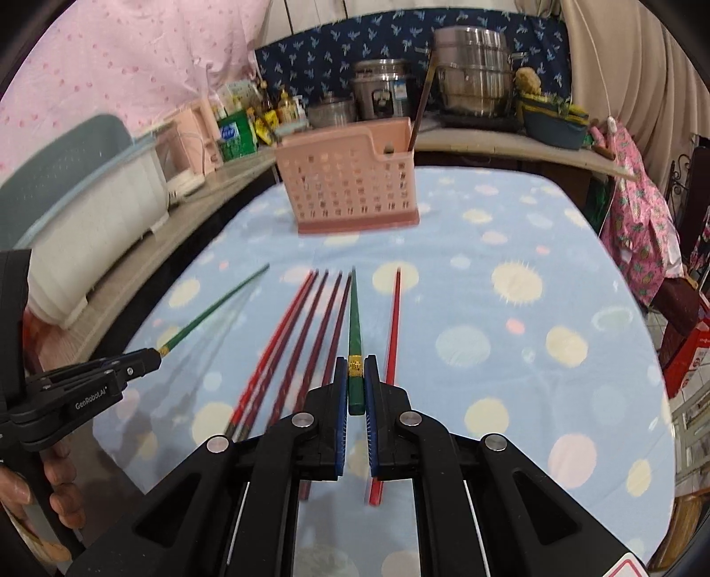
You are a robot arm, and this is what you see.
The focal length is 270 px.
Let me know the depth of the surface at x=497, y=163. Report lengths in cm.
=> 65.2
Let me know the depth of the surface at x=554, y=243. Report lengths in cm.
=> 29.9
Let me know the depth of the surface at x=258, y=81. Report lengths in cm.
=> 100.0
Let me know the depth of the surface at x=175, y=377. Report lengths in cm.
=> 25.6
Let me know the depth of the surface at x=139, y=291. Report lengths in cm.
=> 38.7
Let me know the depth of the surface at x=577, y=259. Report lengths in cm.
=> 26.9
